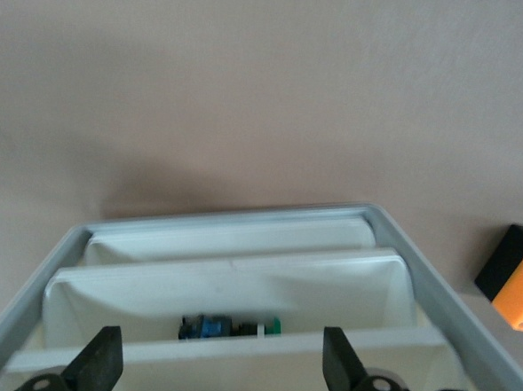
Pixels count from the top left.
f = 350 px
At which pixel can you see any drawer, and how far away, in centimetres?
[224, 297], 25.9 centimeters
